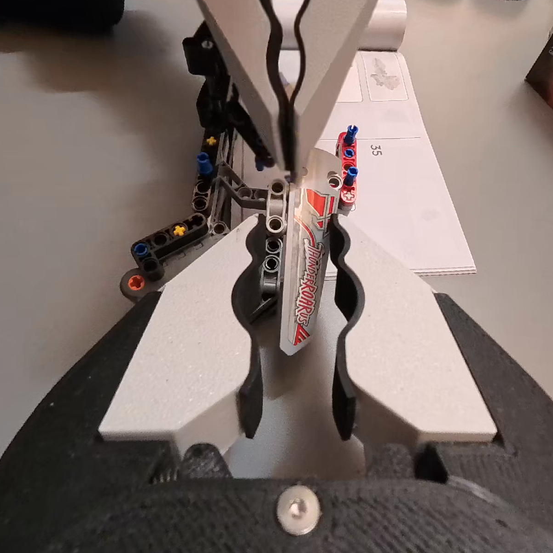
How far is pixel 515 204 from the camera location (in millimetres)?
209

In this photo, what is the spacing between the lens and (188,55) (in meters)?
0.16

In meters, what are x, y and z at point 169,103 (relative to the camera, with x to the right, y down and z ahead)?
(-0.071, -0.118, 0.248)

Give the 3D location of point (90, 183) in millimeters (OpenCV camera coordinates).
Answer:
(-106, -55, 217)

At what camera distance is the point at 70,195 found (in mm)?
213

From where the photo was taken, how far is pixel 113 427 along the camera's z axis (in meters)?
0.07

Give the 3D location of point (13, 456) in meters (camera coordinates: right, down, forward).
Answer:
(-0.041, 0.028, 0.064)

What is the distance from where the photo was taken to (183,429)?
66 mm

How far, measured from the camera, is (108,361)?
79mm

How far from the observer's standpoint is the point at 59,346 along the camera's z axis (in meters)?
0.17

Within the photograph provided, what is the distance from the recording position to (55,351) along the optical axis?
6.80 inches

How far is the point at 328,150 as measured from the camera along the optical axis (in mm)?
228
